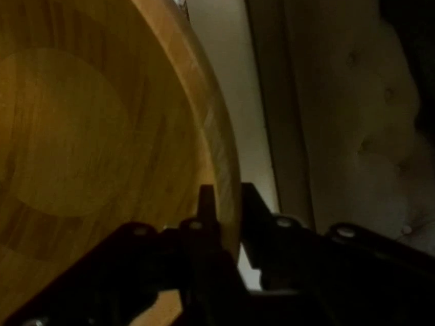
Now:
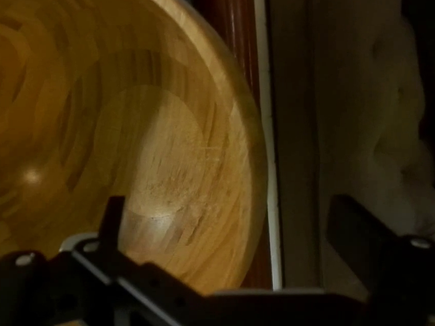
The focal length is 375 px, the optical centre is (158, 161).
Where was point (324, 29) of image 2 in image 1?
[302, 45]
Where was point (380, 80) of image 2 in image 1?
[361, 86]
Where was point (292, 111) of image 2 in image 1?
[281, 120]
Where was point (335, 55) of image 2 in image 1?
[315, 68]
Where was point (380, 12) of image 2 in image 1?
[357, 23]
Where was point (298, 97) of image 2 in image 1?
[286, 107]
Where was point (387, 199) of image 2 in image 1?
[376, 194]
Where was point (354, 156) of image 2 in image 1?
[340, 157]
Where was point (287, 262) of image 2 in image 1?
hidden
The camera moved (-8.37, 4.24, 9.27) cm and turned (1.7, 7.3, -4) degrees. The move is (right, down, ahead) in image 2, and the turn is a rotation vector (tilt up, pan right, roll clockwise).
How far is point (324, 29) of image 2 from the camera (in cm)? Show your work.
Same point in image 1: (302, 45)
Lens distortion: small
Corrected for the turn = (302, 45) rotated by (-1.7, -7.3, 4) degrees = (255, 70)
Parallax in x = 255 − 324 = -69 px
Pixels from centre = 255 − 158 = 97 px
Depth = (focal length × move right − pixels from centre × move ahead) ÷ parallax = (375 × (-8.37) − 97 × 9.27) ÷ (-69) = (-3138.75 − 899.19) ÷ (-69) = -4037.94 ÷ (-69) = 58.5 cm
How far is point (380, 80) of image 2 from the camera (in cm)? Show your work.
Same point in image 1: (361, 86)
Lens distortion: small
Corrected for the turn = (361, 86) rotated by (-1.7, -7.3, 4) degrees = (306, 113)
Parallax in x = 306 − 380 = -74 px
Pixels from centre = 306 − 158 = 148 px
Depth = (focal length × move right − pixels from centre × move ahead) ÷ parallax = (375 × (-8.37) − 148 × 9.27) ÷ (-74) = (-3138.75 − 1371.96) ÷ (-74) = -4510.71 ÷ (-74) = 61.0 cm
